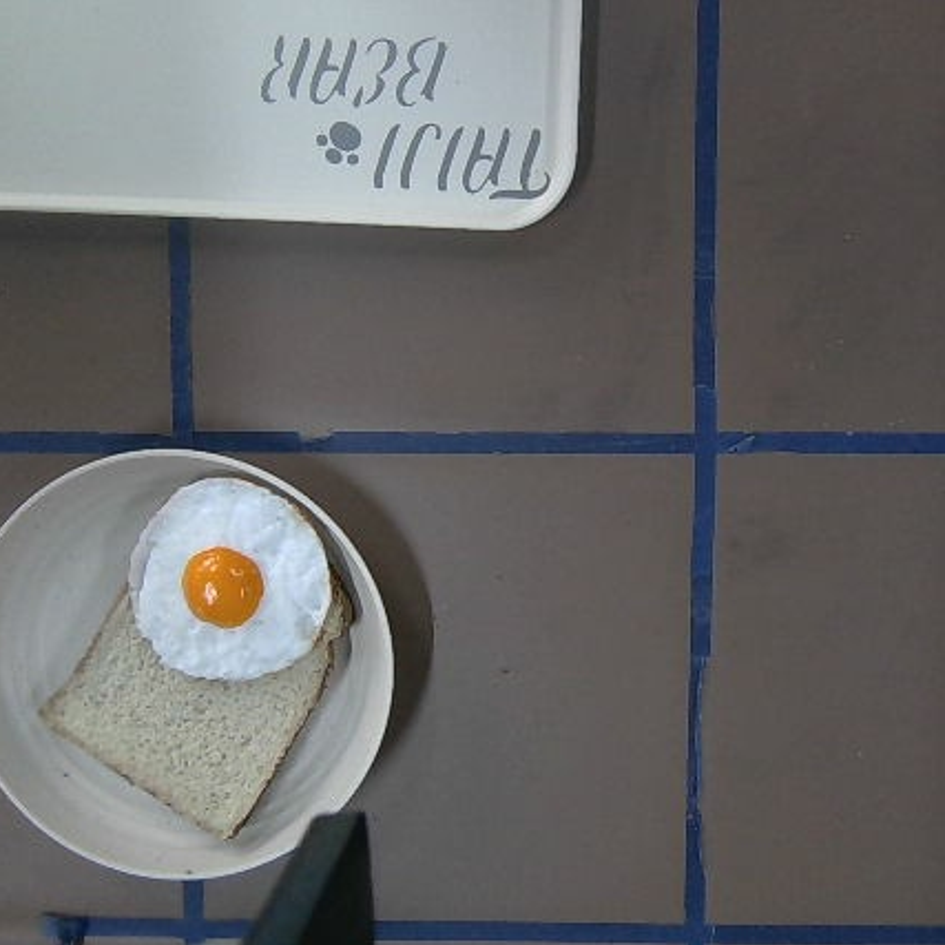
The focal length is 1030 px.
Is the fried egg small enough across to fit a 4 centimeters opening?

no

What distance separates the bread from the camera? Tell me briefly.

About 47 centimeters.

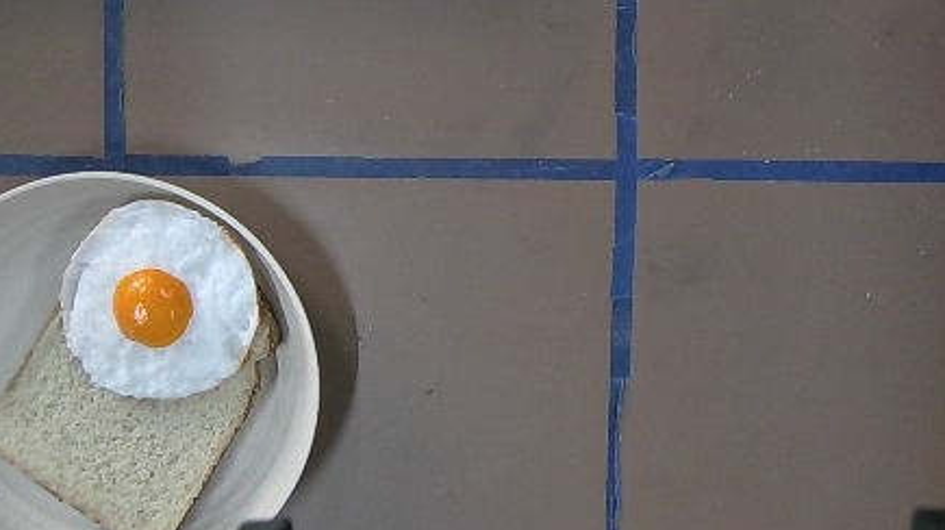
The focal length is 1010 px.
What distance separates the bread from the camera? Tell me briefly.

About 48 centimeters.

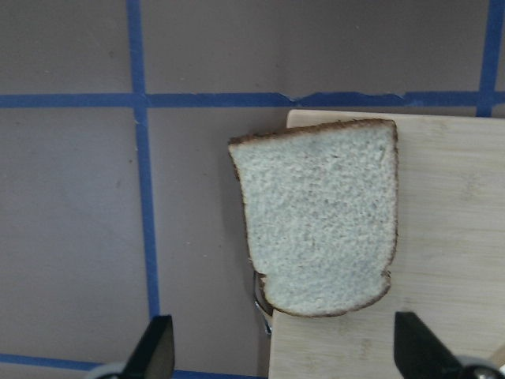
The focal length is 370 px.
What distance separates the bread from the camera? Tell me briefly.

About 24 centimeters.

